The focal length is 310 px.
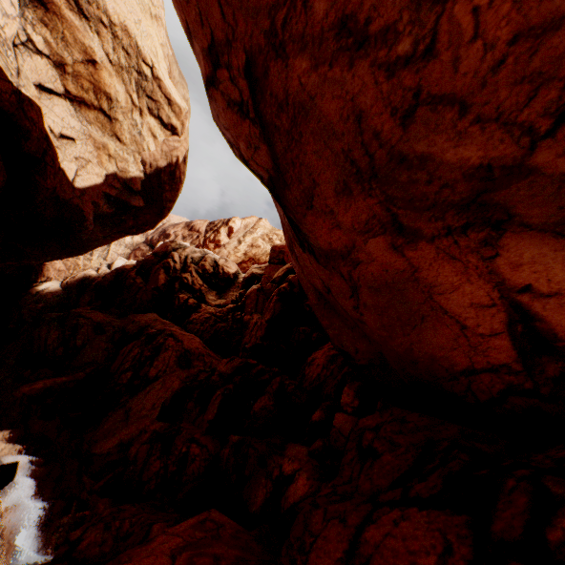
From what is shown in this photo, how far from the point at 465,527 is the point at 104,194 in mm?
22597

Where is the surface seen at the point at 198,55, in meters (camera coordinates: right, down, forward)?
(-1.93, -5.15, 6.88)

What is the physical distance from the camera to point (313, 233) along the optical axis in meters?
8.04

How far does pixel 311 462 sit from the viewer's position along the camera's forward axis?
11241 millimetres

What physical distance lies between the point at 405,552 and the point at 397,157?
6.18 m

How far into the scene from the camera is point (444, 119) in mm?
4350

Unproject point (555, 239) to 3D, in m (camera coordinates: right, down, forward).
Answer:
(4.26, -0.68, 4.82)

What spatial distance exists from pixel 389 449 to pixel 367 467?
73 centimetres

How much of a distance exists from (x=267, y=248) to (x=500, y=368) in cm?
3681

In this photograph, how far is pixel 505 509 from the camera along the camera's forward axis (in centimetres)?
416

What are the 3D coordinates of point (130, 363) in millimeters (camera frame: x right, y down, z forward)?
(-10927, 5742, 21735)

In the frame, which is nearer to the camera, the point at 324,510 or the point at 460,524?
the point at 460,524

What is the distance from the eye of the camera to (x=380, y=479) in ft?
22.5

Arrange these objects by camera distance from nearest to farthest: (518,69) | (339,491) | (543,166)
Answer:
(518,69) < (543,166) < (339,491)

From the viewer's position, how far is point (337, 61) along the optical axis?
4.66 metres

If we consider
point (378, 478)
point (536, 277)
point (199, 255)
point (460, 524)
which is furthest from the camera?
point (199, 255)

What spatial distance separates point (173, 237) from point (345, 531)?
139 ft

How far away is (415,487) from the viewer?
18.0 feet

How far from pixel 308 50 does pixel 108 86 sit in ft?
57.9

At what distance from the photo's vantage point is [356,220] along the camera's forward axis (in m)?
6.69

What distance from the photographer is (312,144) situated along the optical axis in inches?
229

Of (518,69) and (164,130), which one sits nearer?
(518,69)

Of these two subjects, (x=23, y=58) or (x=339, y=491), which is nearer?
(x=339, y=491)
